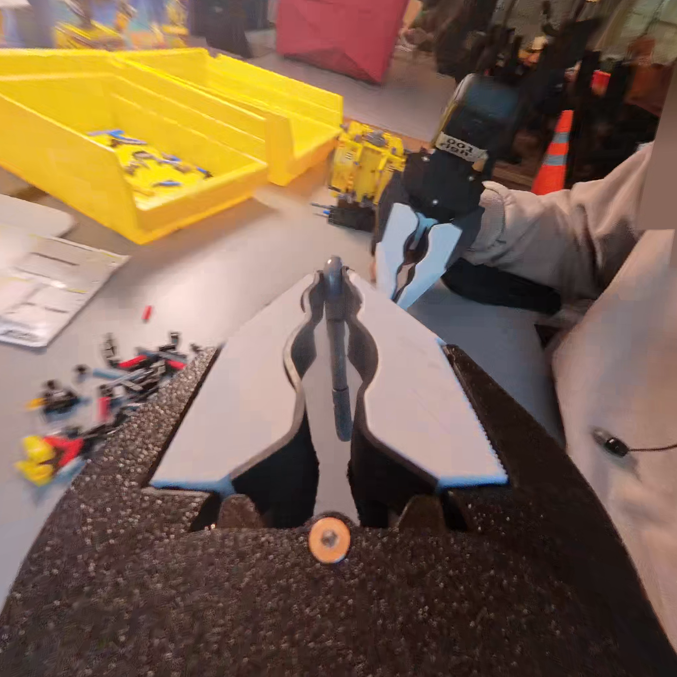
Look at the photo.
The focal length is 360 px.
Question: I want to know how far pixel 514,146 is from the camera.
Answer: Estimated at 3.486 meters.

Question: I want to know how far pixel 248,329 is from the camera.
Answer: Estimated at 0.102 meters.

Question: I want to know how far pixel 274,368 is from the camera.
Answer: Estimated at 0.089 meters.

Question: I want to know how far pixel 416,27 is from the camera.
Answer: Estimated at 2.551 meters.

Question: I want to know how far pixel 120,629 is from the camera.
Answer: Estimated at 0.046 meters.

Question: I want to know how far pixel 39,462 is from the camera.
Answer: Estimated at 0.216 meters.

